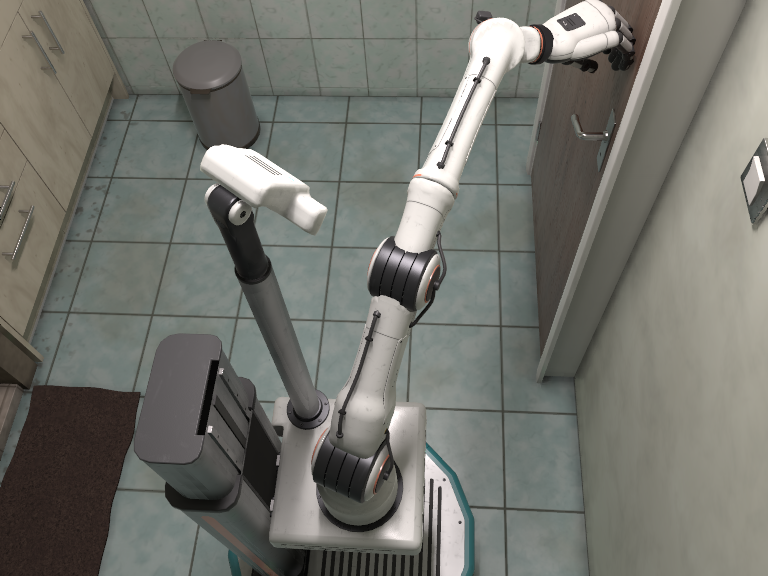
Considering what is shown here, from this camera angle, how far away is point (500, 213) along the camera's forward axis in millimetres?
2626

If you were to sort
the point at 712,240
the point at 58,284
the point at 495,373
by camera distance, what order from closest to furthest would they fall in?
the point at 712,240, the point at 495,373, the point at 58,284

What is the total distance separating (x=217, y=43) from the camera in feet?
8.553

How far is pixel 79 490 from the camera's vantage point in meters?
2.178

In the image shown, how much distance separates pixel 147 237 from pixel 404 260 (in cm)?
181.5

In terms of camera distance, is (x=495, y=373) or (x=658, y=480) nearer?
(x=658, y=480)

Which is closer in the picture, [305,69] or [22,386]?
[22,386]

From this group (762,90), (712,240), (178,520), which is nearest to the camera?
(762,90)

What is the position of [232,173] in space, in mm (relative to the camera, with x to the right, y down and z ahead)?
(-181, -137, 854)

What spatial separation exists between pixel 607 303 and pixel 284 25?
1.611 m

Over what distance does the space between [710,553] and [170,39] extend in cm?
251.8

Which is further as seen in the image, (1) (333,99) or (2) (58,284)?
(1) (333,99)

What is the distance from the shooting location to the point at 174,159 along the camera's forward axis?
111.57 inches

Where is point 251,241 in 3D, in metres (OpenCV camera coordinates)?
(-0.174, -0.061, 0.936)

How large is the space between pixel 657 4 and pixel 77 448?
6.636 feet

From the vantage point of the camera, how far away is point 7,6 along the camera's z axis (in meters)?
2.161

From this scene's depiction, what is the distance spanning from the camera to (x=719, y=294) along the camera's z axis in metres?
1.140

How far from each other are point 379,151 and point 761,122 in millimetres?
1902

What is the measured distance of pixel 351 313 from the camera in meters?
2.447

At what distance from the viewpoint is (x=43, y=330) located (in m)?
2.472

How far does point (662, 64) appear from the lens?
1177 mm

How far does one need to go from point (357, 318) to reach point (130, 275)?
84.5cm

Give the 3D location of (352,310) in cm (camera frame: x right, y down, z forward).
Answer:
(-10.8, 7.7, 245.3)
